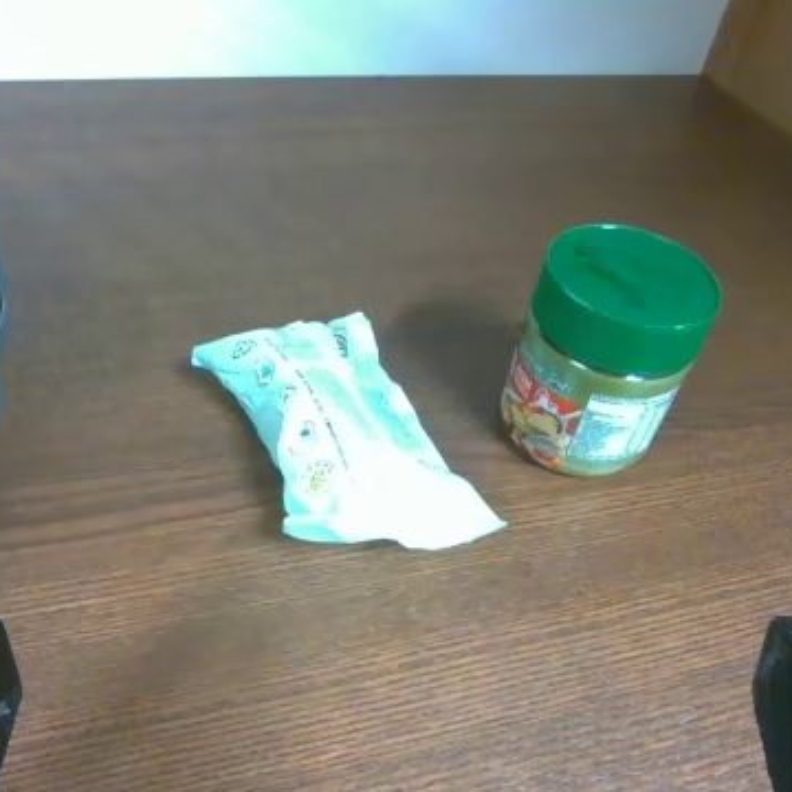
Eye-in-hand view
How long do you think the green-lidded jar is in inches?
Roughly 3.9 inches.

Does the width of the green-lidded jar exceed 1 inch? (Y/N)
Y.

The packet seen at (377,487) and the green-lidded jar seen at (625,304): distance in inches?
Roughly 4.3 inches.

